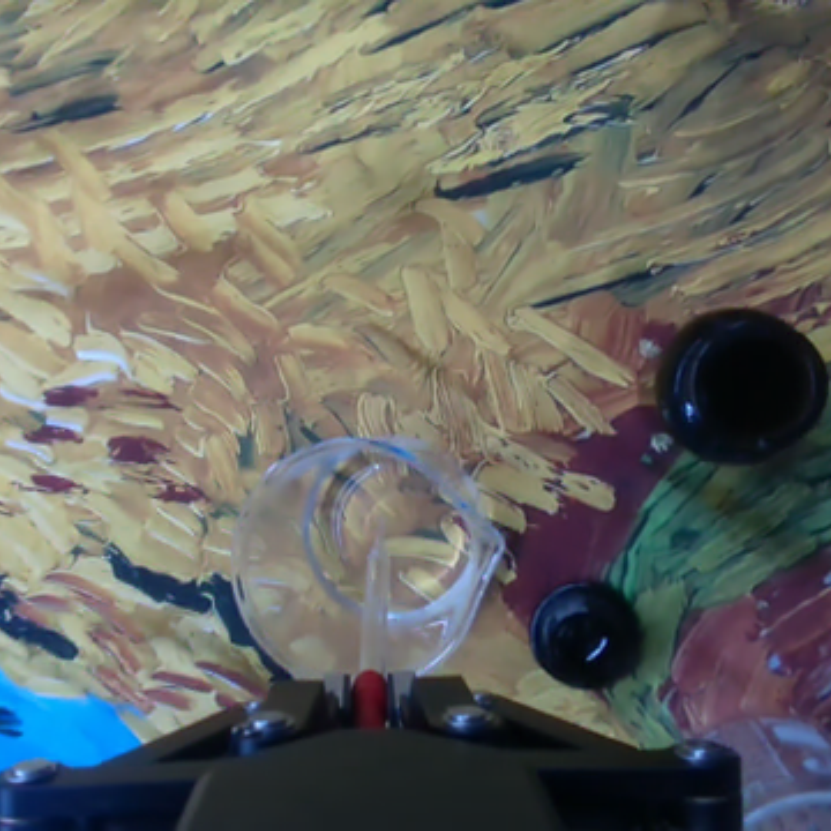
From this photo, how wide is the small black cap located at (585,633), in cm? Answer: The small black cap located at (585,633): about 4.5 centimeters.
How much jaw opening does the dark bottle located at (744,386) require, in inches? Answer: About 2.2 inches, judging by the image.
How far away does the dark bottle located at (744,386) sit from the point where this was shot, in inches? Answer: 13.3 inches or so.
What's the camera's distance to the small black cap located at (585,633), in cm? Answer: The depth is 42.1 centimeters.
